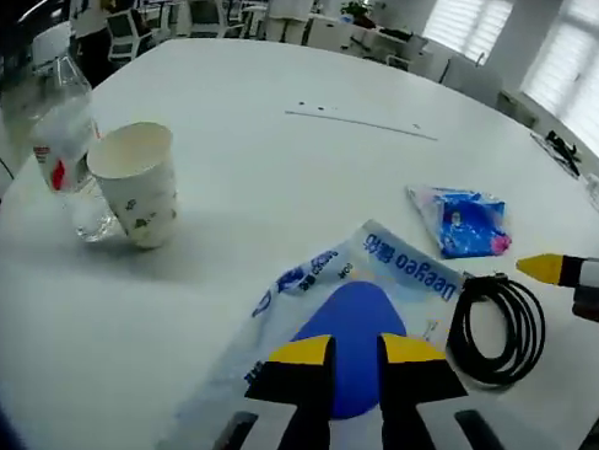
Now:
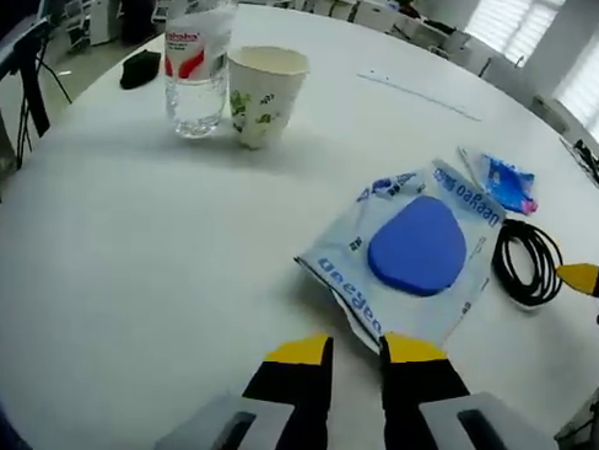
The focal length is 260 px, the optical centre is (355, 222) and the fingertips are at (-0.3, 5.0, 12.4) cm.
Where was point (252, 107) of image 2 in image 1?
[122, 214]
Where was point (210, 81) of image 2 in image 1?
[83, 187]
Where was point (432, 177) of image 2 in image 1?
[362, 250]
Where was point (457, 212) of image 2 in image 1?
[396, 293]
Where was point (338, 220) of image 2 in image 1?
[229, 348]
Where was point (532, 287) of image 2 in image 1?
[503, 357]
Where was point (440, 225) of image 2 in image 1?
[370, 322]
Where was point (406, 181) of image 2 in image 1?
[324, 265]
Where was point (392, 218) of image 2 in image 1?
[306, 323]
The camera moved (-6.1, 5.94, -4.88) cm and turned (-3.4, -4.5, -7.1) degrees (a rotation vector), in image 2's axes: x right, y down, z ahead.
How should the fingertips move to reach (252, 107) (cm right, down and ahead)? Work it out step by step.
Match in image 1: (122, 214)
Lens distortion: too large to triangulate
Depth: about 18.0 cm
Right of the camera: about -8.2 cm
Down from the camera: about -9.0 cm
Offset = (right, down, depth) - fingertips = (-8.2, -9.0, 18.0) - (-0.3, 5.0, 12.4) = (-7.9, -14.0, 5.6) cm
Between the fingers? no
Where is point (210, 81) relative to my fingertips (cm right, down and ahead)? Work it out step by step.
Match in image 1: (83, 187)
Lens distortion: too large to triangulate
Depth: about 16.4 cm
Right of the camera: about -11.8 cm
Down from the camera: about -11.4 cm
Offset = (right, down, depth) - fingertips = (-11.8, -11.4, 16.4) - (-0.3, 5.0, 12.4) = (-11.5, -16.4, 4.0) cm
Between the fingers? no
